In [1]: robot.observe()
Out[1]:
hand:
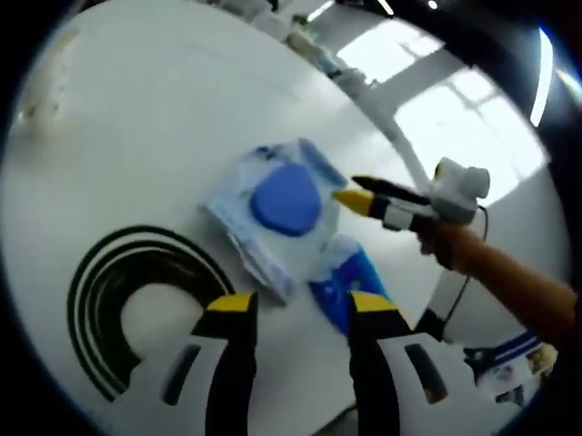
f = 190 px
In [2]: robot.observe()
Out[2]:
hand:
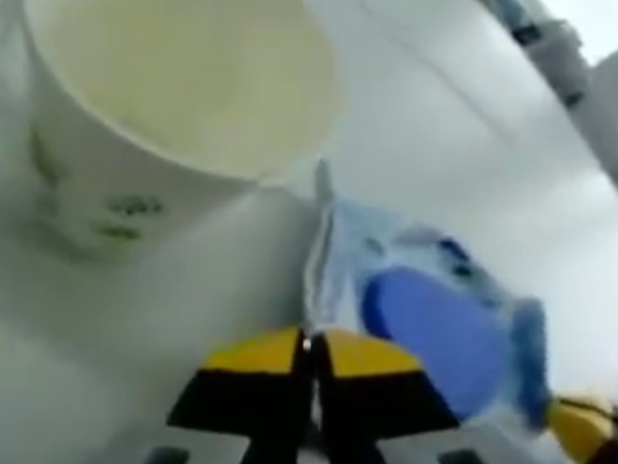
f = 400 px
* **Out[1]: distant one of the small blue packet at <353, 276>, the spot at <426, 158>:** spot at <426, 158>
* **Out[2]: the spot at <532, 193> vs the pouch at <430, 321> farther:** spot at <532, 193>
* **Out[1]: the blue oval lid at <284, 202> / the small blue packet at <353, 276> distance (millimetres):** 107
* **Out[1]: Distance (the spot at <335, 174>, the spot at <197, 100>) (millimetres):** 216
